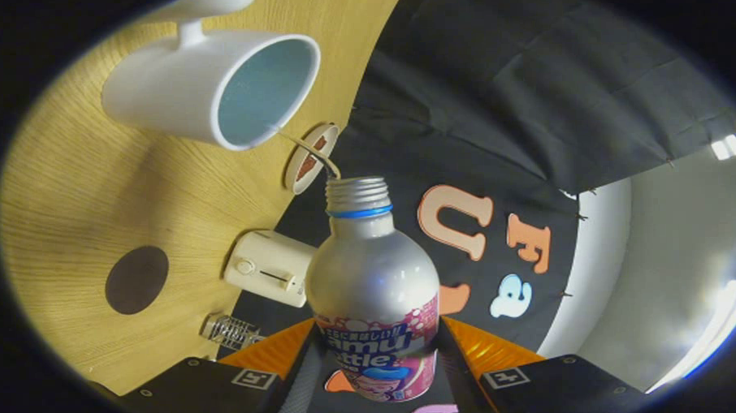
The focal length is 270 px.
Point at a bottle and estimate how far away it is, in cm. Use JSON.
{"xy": [372, 279], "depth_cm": 10.5}
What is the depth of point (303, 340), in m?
0.115
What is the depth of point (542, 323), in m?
0.943
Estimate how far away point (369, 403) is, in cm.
74.3
